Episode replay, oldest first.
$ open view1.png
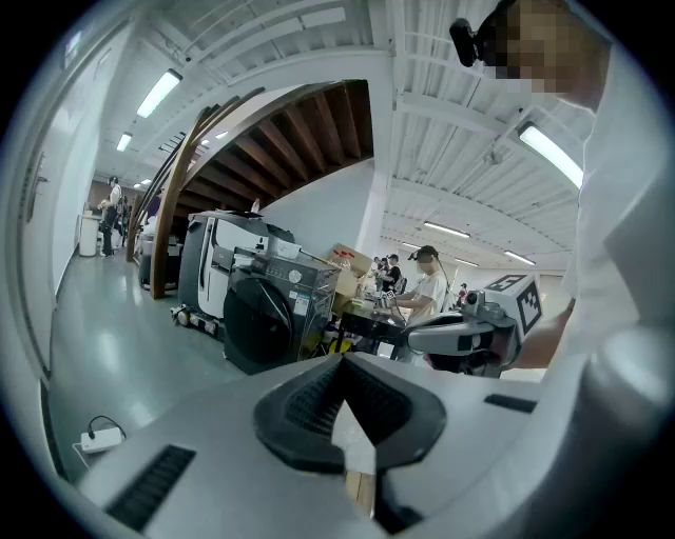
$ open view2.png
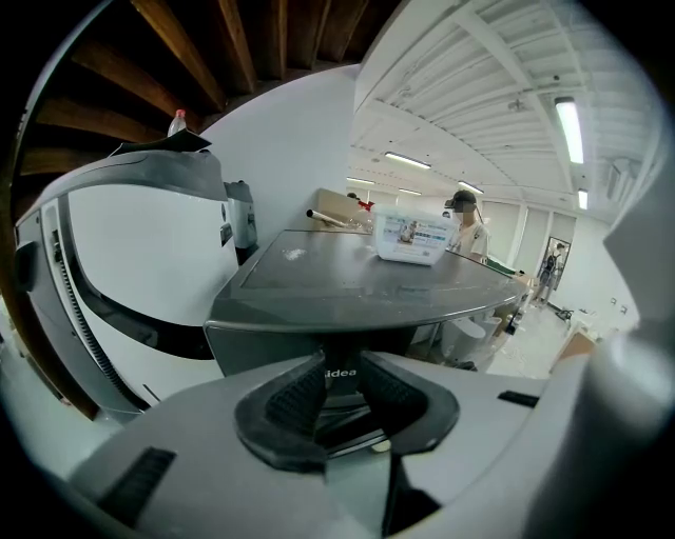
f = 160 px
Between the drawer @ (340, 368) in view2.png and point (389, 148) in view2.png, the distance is 4.2 m.
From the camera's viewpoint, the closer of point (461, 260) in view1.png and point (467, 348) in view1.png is point (467, 348) in view1.png.
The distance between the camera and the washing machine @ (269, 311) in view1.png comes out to 0.8 m.
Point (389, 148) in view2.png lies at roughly 3.0 m from the camera.
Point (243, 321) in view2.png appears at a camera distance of 0.1 m.
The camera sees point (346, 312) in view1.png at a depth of 1.2 m.
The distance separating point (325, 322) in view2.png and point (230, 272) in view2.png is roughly 0.4 m.
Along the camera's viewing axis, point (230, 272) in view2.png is 0.4 m out.
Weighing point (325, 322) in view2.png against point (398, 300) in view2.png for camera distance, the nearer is point (325, 322) in view2.png.
